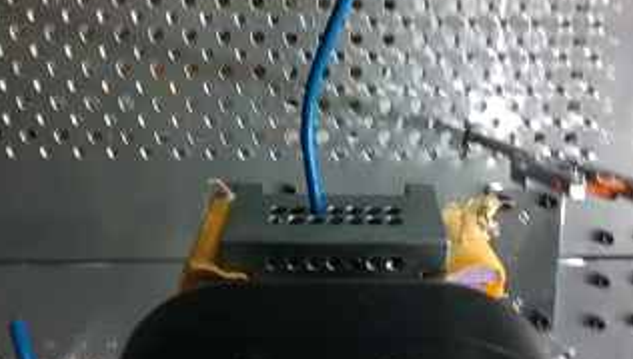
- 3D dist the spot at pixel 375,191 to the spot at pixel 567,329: 0.174 m
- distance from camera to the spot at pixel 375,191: 0.409 m
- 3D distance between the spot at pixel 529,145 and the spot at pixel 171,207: 0.240 m
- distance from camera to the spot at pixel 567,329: 0.428 m
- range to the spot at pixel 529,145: 0.403 m
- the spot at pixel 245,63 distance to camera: 0.375 m
